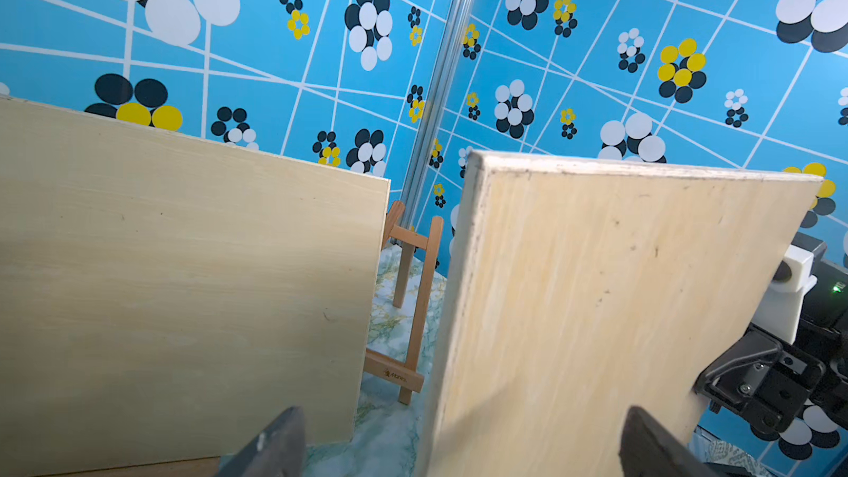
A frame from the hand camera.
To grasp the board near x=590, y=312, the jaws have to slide right.
